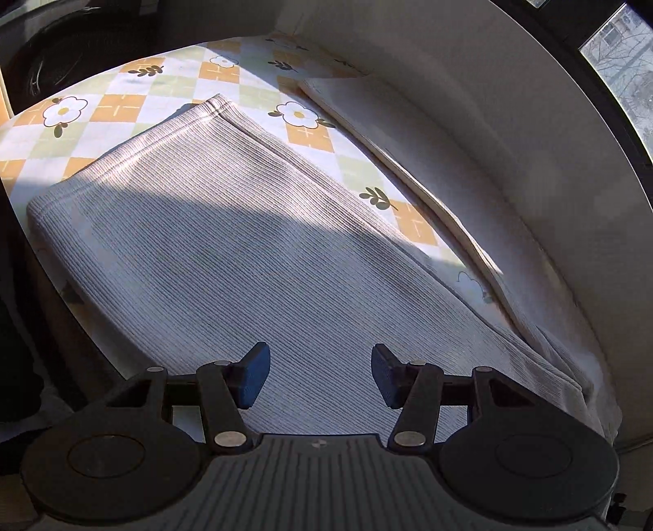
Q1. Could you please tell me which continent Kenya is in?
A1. Africa

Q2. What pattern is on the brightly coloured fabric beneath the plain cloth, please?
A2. Checks with flowers and leaves

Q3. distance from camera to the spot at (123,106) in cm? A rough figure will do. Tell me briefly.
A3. Close to 23 cm.

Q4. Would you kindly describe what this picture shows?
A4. A black two-jawed gripper is in front of a pale ribbed cloth lying partly in sunlight over a checked, floral-patterned fabric.

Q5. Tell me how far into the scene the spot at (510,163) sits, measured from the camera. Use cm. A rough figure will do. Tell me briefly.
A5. Roughly 45 cm from the viewpoint.

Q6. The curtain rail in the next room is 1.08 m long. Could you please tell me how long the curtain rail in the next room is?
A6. 1.08 m

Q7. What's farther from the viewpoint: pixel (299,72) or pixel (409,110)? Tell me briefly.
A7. Pixel (409,110) is farther.

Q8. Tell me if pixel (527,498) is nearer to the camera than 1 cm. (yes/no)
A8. No.

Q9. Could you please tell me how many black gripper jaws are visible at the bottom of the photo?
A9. There are two black gripper jaws.

